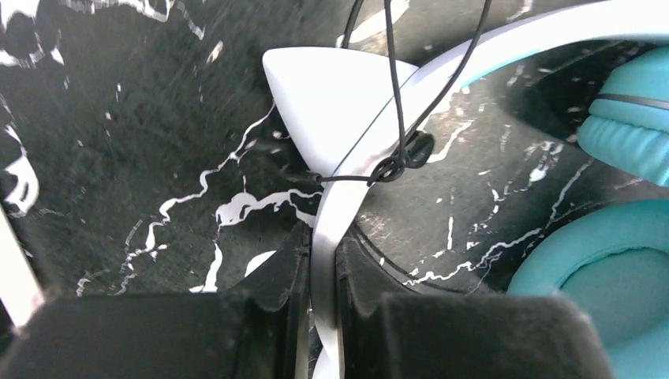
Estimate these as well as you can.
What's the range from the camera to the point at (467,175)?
Maybe 14.5 cm.

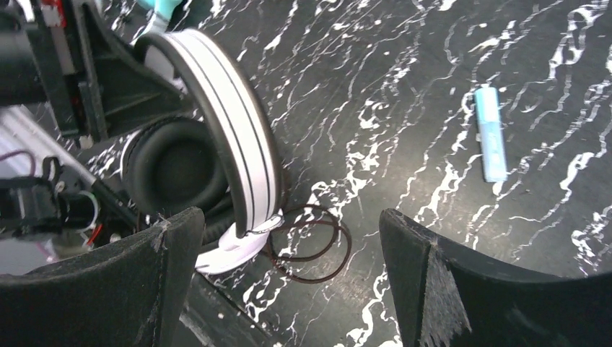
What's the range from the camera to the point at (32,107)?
Maybe 58.3 cm.

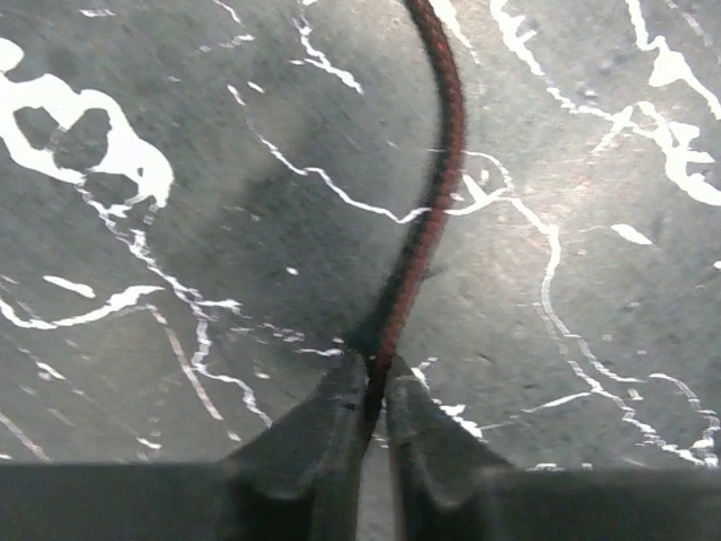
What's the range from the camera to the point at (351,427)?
Maybe 9.3 cm.

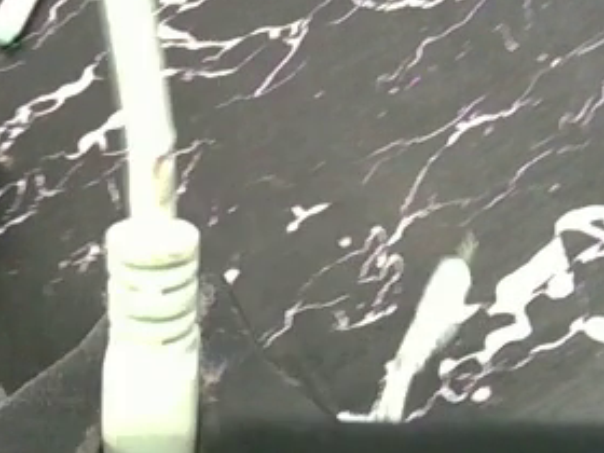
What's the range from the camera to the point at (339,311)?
Maybe 32.2 cm.

